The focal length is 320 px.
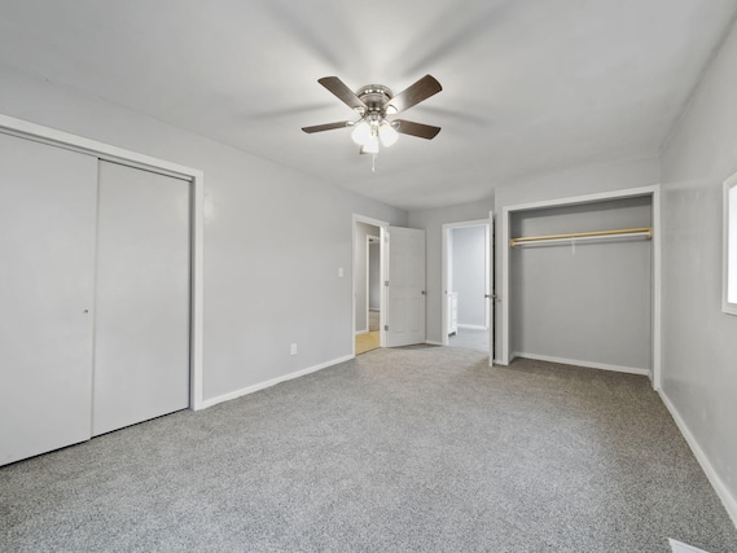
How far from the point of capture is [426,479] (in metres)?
1.84

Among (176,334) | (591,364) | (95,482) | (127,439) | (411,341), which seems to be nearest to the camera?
(95,482)

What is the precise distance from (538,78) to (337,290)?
3.05 m

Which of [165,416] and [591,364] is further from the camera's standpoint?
[591,364]

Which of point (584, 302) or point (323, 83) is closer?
point (323, 83)

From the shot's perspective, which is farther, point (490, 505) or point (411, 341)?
point (411, 341)

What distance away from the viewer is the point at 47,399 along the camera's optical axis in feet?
6.66

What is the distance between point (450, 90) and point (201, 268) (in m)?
2.43

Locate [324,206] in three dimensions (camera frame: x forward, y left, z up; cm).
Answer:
(409, 57, 89)

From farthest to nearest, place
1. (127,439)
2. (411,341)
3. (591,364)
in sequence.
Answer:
(411,341) → (591,364) → (127,439)

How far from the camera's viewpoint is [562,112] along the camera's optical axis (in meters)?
2.45

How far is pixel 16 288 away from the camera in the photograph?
192 cm

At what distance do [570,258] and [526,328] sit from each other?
1113mm

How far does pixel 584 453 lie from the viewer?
2127 millimetres

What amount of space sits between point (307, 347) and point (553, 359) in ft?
10.9

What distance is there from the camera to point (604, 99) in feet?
7.48

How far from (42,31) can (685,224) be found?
166 inches

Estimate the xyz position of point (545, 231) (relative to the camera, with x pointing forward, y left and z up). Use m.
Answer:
(4.46, -2.41, 0.62)

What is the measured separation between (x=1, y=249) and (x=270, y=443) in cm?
204

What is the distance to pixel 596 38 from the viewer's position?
170cm

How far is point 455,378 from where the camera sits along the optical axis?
3.68m

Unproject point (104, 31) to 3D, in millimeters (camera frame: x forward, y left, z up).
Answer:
(1623, 1370, 1266)

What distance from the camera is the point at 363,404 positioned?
2.91 metres
